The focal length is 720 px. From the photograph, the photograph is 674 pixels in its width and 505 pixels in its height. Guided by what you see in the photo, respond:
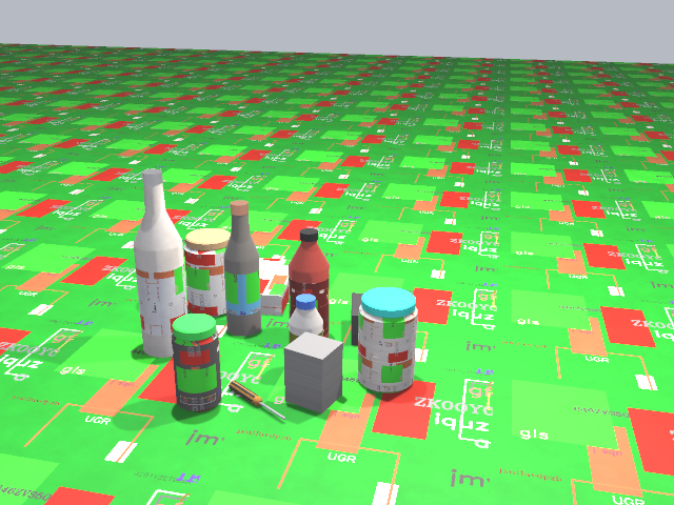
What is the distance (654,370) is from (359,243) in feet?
2.35

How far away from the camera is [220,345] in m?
1.21

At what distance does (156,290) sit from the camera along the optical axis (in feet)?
3.70

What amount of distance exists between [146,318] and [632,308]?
0.88 m

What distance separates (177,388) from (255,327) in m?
0.25

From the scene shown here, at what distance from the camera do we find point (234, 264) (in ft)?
3.92

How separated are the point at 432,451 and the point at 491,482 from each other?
8.8 centimetres

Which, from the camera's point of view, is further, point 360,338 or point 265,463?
point 360,338

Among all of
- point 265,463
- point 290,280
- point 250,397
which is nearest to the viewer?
point 265,463

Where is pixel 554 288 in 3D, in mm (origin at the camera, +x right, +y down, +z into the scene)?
(432, 72, 1446)

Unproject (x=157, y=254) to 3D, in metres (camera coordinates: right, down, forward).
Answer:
(-0.276, 0.002, 1.105)

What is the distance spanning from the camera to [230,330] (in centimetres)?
124.9

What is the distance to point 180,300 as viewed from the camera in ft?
3.79

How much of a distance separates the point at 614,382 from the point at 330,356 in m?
0.45

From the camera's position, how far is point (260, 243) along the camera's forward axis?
65.51 inches

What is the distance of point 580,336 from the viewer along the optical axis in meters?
1.26

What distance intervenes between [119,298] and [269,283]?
293 mm

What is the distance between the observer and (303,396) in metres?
1.03

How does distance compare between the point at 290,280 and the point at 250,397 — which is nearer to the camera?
the point at 250,397

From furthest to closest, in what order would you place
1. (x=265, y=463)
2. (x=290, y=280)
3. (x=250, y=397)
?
(x=290, y=280), (x=250, y=397), (x=265, y=463)

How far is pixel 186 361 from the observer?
990 mm

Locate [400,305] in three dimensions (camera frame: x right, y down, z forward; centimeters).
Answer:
(9.1, 7.6, 103.9)
